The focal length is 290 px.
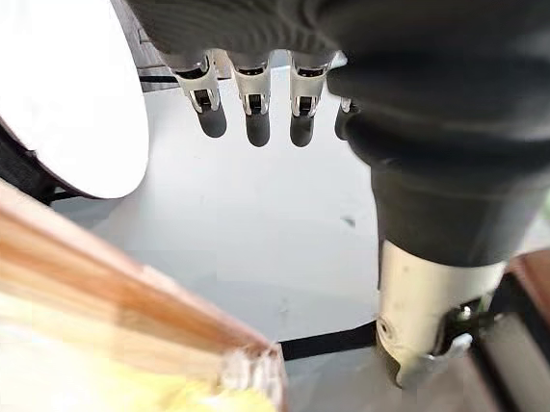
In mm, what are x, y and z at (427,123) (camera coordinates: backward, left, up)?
(-62, -33, 18)

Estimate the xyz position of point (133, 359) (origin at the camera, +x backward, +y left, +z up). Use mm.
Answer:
(-199, 96, -104)

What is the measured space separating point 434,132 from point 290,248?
0.68 metres

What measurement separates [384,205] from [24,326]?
174 millimetres

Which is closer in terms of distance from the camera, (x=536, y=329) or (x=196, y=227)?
(x=536, y=329)

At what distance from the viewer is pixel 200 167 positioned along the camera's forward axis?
0.98 meters

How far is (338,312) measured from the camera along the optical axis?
609 mm

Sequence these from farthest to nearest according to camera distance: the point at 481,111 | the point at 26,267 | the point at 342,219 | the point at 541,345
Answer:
the point at 342,219 → the point at 541,345 → the point at 26,267 → the point at 481,111

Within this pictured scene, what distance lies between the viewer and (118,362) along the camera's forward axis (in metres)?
0.19

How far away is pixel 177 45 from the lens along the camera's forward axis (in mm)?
88

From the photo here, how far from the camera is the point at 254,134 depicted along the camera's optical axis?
18.6 centimetres

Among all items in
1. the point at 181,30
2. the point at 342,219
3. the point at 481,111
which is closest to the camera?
the point at 481,111

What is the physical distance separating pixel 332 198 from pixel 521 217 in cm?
77.4

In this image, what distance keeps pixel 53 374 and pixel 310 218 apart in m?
0.68

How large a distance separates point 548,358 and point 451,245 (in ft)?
1.18

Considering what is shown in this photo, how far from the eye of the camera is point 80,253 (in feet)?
0.55

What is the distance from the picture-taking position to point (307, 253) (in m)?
0.72

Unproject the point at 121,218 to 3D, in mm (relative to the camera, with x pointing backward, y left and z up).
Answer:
(-842, 432, -37)

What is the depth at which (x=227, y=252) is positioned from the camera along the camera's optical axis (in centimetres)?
73.9

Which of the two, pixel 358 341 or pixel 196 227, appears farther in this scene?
pixel 196 227

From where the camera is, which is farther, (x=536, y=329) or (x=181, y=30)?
(x=536, y=329)

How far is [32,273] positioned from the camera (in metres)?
0.15
